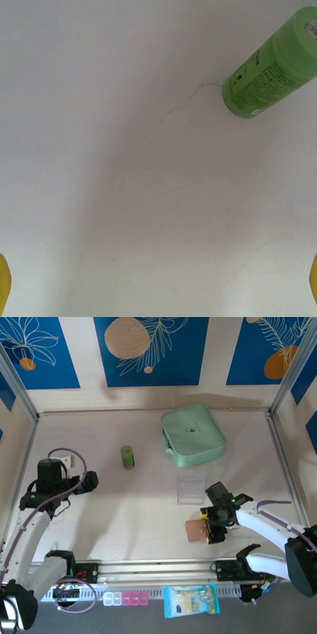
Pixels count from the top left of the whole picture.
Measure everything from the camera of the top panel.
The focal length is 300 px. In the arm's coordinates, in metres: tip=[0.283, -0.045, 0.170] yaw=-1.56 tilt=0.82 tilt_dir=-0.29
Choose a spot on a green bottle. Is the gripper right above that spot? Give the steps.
Green bottle: at (285, 60)
Going straight down, the gripper lands at: (98, 262)
Gap right in the image ~ 0.123 m
Gap up in the image ~ 0.146 m
Image right, in the arm's axes = (cos(yaw), sin(yaw)) = (cos(-1.56), sin(-1.56)) = (0.011, -1.000)
Image up, in the arm's axes = (-sin(yaw), cos(yaw)) = (1.000, 0.011)
Move = gap right * image right + gap up * image up = 0.123 * (0.011, -1.000) + 0.146 * (1.000, 0.011) = (0.147, -0.121) m
New position = tip + move = (0.283, -0.045) + (0.147, -0.121) = (0.430, -0.166) m
Distance to move = sqrt(0.147**2 + (-0.121)**2) = 0.190 m
Lined up (within 0.02 m)? 0.190 >= 0.02, so no
